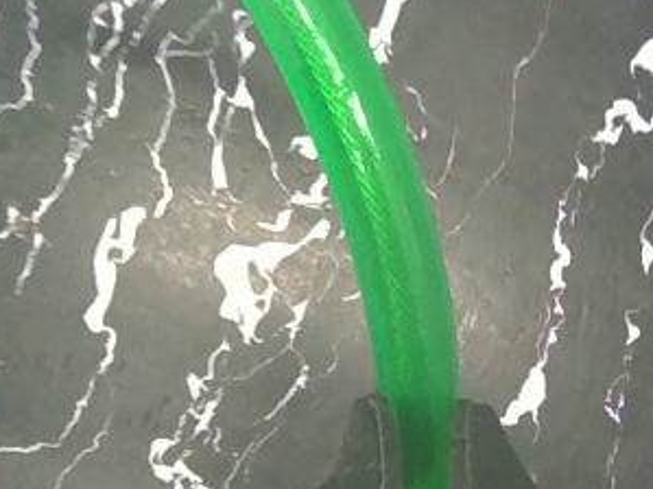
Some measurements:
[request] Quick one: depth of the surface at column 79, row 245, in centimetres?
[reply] 39.1 centimetres
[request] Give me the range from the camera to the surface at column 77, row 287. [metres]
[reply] 0.390 metres
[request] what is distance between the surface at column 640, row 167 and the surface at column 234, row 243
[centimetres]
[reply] 17.5 centimetres
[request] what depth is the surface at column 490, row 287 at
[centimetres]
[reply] 39.2 centimetres
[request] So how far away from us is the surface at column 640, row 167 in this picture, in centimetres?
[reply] 39.7 centimetres
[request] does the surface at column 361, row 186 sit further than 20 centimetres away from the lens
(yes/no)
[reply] No
